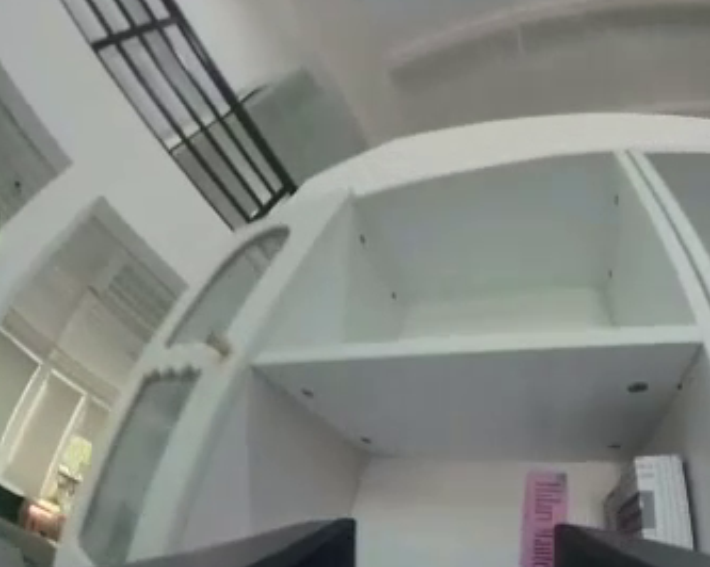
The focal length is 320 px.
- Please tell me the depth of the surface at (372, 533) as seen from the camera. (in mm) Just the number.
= 350
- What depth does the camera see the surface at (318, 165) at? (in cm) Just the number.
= 414.5
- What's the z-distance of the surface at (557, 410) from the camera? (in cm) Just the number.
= 21.9
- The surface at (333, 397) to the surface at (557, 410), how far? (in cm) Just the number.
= 22.4
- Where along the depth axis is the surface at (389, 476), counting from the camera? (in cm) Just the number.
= 39.9
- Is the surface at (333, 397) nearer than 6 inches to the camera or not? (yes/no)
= No
